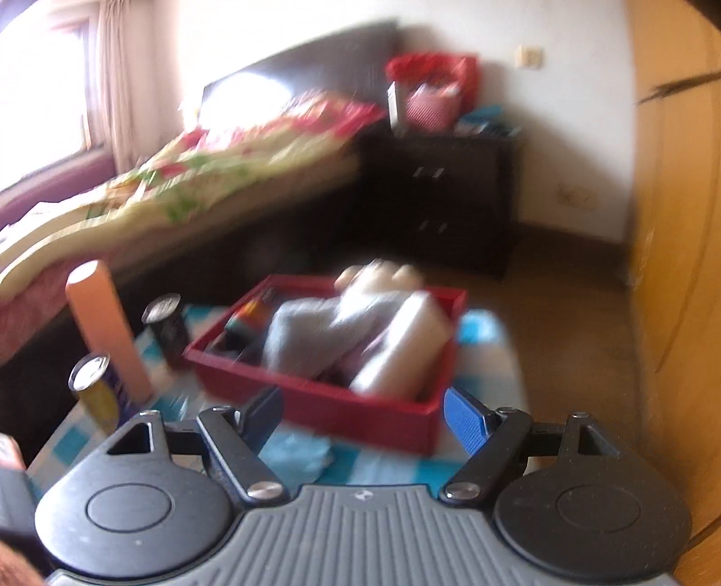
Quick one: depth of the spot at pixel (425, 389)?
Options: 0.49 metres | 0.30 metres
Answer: 0.30 metres
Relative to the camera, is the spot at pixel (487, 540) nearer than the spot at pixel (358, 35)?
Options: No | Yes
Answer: Yes
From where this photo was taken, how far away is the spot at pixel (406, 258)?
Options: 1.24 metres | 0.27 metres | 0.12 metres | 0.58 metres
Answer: 1.24 metres
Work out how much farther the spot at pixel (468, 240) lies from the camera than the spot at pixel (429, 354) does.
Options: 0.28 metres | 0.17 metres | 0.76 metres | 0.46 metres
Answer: 0.76 metres
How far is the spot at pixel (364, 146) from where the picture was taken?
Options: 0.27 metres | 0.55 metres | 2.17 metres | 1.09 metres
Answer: 1.09 metres
